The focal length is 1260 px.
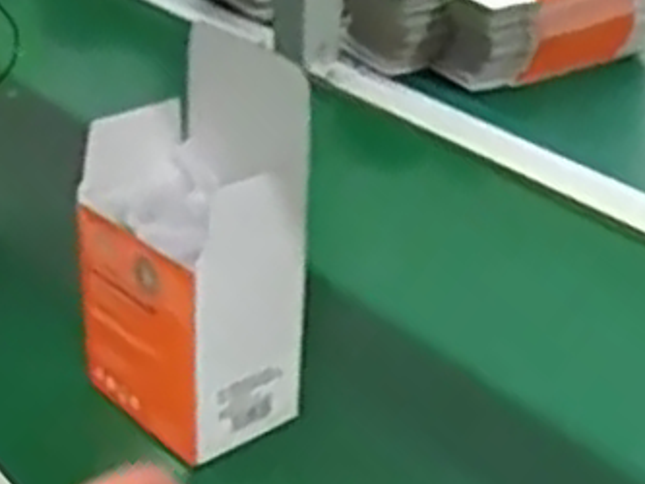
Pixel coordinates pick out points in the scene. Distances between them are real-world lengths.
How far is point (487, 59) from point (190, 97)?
0.39m

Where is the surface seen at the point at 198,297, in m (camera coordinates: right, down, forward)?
(-0.051, 0.023, 0.520)

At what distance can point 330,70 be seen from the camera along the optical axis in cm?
95.8

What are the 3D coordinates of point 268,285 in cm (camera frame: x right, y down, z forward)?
(-2.4, 1.9, 54.6)

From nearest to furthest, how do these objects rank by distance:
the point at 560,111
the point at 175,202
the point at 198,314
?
the point at 198,314, the point at 175,202, the point at 560,111

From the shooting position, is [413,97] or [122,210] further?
[413,97]

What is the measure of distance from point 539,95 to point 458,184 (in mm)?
96

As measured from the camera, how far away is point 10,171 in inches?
35.36

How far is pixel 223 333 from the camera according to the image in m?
0.54

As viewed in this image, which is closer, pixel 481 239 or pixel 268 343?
pixel 268 343

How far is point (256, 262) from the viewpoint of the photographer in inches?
20.98

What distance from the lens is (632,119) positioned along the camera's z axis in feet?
3.37

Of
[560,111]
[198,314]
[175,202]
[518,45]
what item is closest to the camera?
[198,314]

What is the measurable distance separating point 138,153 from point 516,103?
1.690ft

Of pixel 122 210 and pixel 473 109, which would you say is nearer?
pixel 122 210

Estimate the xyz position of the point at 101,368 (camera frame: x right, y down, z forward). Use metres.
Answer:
(-0.103, 0.059, 0.584)

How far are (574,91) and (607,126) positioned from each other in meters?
0.04

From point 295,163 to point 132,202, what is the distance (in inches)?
3.28

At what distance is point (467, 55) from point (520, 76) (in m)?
0.04

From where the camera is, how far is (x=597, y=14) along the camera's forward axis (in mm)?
968

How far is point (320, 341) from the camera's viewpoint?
68.8cm

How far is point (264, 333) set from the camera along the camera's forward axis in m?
0.56

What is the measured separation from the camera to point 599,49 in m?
1.00
